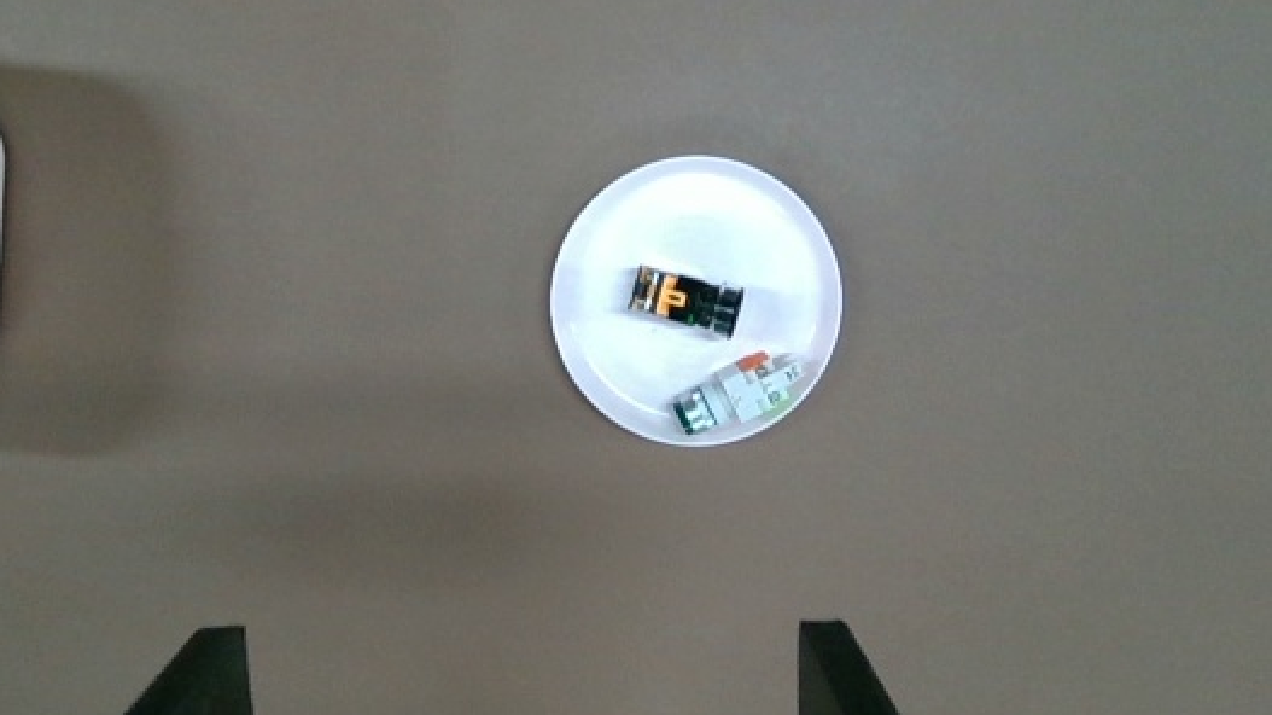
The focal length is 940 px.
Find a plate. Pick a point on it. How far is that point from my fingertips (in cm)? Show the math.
Where the fingertips would meet: pixel (523, 641), depth ≈ 16.4 cm
Plate: pixel (705, 218), depth ≈ 60.1 cm
Ahead = object depth − fingertip depth = 60.1 − 16.4 = 43.7 cm
Right of the fingertips ≈ 8.9 cm
Down from the fingertips ≈ -11.3 cm
Total distance = √(ahead² + right² + down²) = √(43.7² + 8.9² + (-11.3)²) = 46.0 cm
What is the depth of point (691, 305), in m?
0.57
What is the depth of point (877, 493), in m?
0.61
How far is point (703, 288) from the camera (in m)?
0.58
